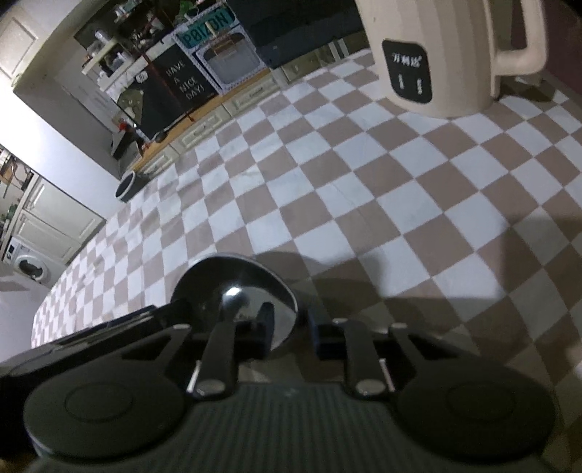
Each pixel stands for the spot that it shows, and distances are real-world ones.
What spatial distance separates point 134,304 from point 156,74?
168.0cm

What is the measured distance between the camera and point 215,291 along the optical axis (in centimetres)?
21.5

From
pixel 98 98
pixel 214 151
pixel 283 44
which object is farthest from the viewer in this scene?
pixel 98 98

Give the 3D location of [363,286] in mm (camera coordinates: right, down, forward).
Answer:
(52, 27, 191)

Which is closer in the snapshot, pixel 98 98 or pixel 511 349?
pixel 511 349

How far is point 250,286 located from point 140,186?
1.876m

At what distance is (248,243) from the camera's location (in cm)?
25.5

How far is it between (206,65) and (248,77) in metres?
0.292

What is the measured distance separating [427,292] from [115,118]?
2.401 metres

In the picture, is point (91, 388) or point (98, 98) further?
point (98, 98)

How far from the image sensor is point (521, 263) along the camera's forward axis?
14.1 cm

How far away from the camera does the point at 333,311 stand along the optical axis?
19.4cm

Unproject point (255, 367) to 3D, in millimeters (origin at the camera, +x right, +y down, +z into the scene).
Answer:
(-28, 92, 195)

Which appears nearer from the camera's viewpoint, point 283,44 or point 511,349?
point 511,349

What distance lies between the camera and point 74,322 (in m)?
0.366

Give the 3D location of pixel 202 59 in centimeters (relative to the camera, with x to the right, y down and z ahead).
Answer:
(-54.4, -116.0, 129.2)

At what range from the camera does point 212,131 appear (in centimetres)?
172.9

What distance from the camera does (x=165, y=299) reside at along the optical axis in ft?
0.903

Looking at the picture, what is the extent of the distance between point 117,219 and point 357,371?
489 mm

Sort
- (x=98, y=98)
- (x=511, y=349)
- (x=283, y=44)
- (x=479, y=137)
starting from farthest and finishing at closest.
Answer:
(x=98, y=98) > (x=283, y=44) > (x=479, y=137) > (x=511, y=349)

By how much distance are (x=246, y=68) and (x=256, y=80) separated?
0.111m

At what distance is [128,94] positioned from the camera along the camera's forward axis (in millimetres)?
1338

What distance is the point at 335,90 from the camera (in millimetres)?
301
